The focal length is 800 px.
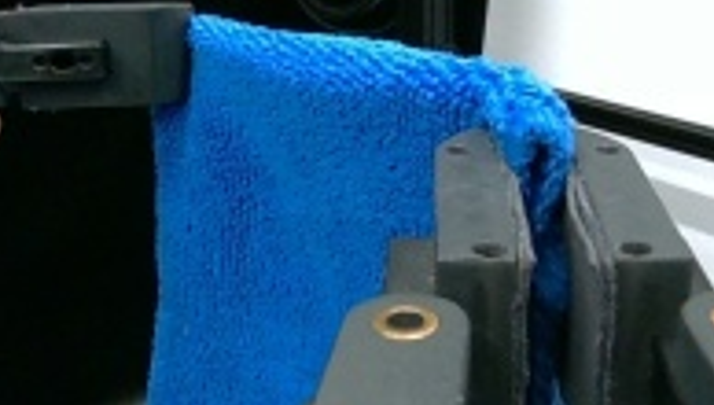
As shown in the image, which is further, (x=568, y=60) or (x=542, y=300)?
(x=568, y=60)

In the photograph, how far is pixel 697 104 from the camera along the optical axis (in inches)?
53.70

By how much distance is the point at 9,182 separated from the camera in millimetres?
1414

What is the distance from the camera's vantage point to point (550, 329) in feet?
0.305

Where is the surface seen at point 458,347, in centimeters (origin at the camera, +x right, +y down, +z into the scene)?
(0.9, 1.2, 6.7)

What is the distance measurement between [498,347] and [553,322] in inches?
0.67

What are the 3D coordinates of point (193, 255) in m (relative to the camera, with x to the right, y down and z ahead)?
(-0.042, 0.013, 0.216)

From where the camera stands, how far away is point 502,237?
0.268 ft

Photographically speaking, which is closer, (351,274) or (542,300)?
(542,300)

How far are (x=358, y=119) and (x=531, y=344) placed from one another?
7.4 centimetres

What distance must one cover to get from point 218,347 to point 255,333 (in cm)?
1.8

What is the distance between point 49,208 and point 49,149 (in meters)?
0.109

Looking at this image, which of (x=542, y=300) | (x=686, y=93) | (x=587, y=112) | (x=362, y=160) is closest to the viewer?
(x=542, y=300)

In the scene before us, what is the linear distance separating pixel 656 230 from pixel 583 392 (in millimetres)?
19

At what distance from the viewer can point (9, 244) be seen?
1.456 metres

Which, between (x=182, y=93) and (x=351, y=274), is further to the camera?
(x=182, y=93)

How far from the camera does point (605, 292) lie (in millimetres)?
78

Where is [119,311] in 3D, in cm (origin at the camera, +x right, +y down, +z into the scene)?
(-45.3, 20.8, 164.1)

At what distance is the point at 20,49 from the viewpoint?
0.623 feet

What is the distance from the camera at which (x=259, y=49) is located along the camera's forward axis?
0.592 ft

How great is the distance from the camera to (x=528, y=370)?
9.3 cm

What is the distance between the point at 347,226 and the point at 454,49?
1.389m

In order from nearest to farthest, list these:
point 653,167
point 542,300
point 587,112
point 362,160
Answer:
point 542,300, point 362,160, point 587,112, point 653,167
